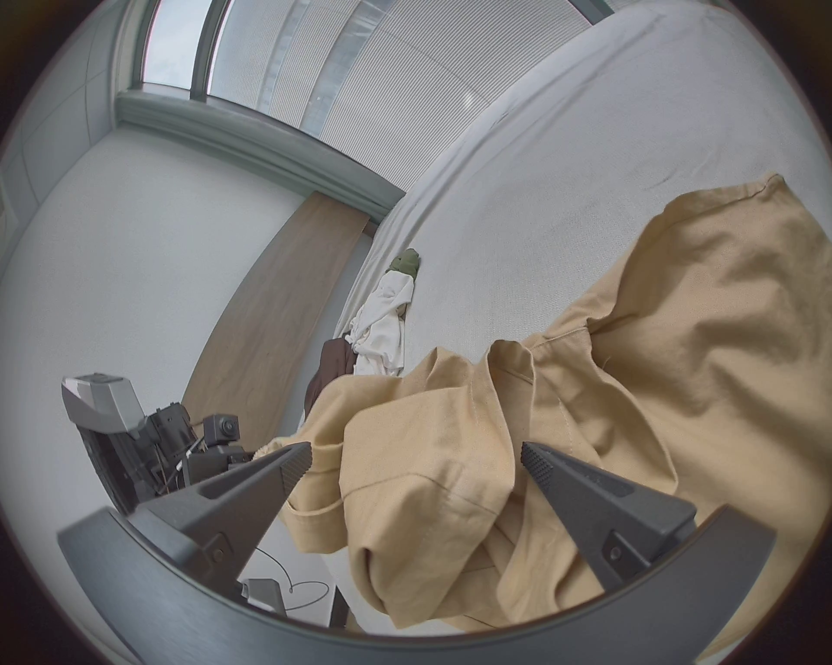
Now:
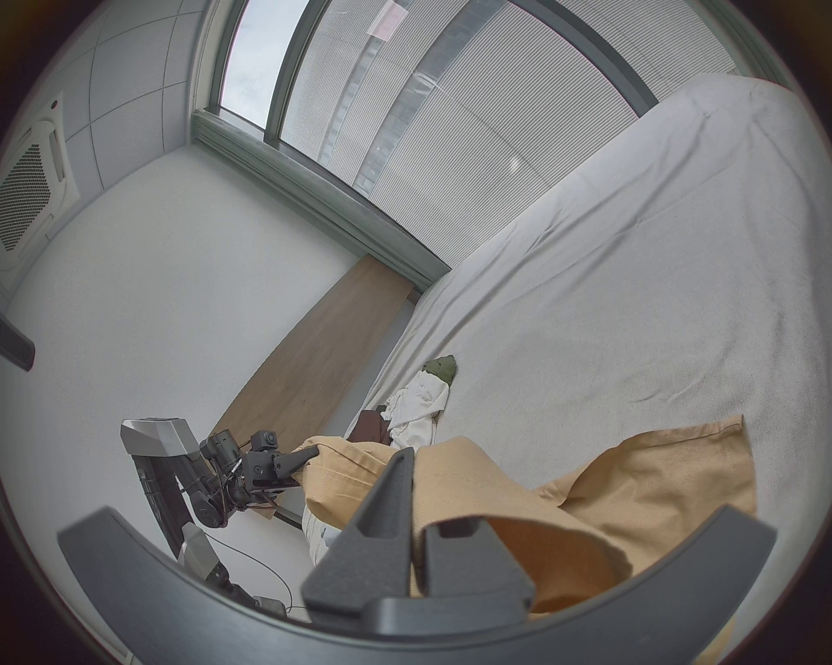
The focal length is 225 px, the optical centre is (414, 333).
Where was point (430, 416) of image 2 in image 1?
[395, 312]
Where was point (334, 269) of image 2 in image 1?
[280, 212]
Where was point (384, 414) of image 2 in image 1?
[348, 337]
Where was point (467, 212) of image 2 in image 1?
[418, 129]
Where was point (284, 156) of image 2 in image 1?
[214, 108]
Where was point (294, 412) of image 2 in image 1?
[259, 367]
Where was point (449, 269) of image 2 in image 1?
[405, 193]
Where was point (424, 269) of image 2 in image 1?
[379, 197]
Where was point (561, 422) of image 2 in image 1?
[563, 242]
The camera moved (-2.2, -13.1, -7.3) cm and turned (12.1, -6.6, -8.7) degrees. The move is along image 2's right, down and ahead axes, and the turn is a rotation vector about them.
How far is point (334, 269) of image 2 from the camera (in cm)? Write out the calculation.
Match in image 1: (280, 212)
Lens distortion: too large to triangulate
Estimated depth ≈ 136.1 cm
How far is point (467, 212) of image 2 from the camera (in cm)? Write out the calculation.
Match in image 1: (418, 129)
Lens distortion: too large to triangulate
Estimated depth ≈ 114.4 cm
